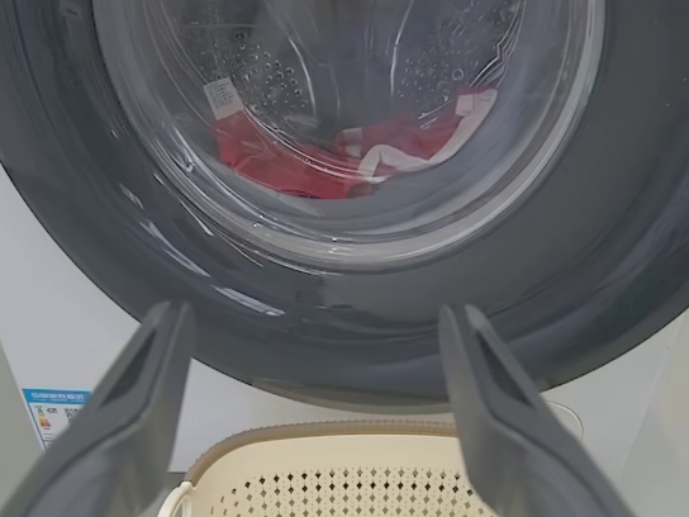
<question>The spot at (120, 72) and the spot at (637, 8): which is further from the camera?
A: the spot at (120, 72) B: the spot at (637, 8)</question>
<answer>A: the spot at (120, 72)</answer>
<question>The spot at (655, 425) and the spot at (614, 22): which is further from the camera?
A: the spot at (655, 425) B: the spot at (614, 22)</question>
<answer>A: the spot at (655, 425)</answer>
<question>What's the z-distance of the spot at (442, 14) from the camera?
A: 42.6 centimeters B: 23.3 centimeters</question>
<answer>A: 42.6 centimeters</answer>
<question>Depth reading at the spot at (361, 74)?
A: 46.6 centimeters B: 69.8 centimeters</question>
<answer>A: 46.6 centimeters</answer>
